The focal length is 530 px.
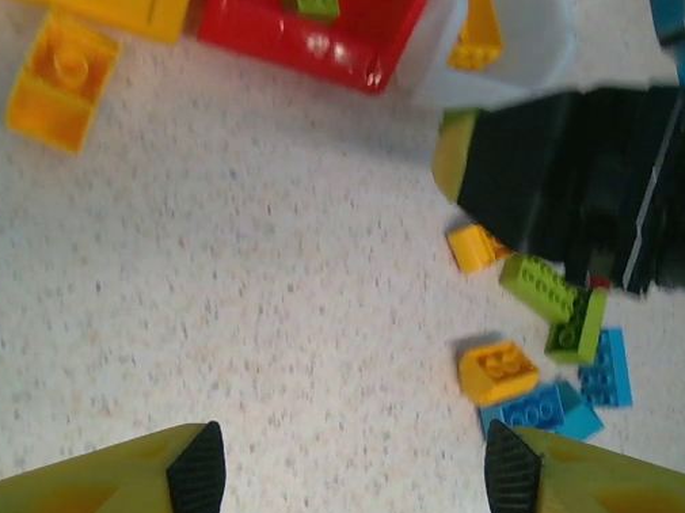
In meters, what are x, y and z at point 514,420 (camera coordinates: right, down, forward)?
(0.120, 0.114, 0.364)

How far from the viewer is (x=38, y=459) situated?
0.232 metres

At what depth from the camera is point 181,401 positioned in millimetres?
268

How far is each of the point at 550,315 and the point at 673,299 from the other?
21.9 cm

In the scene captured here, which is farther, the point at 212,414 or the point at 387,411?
the point at 387,411

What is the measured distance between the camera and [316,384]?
1.016 ft

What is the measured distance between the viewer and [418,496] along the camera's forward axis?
33.2 centimetres

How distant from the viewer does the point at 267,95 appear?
1.080 feet

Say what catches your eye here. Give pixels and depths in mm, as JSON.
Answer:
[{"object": "orange lego", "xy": [479, 23], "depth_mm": 411}]

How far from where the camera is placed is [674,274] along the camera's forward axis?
16.7 centimetres

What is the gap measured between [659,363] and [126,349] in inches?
19.12

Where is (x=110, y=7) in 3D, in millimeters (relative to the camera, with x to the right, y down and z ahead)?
(-111, -119, 253)

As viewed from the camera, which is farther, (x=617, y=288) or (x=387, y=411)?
(x=387, y=411)

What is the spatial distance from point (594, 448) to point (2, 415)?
0.797 feet

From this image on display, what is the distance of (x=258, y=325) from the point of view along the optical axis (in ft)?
0.977

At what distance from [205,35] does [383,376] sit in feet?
0.736

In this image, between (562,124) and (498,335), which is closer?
(562,124)

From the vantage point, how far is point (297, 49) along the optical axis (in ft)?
0.995
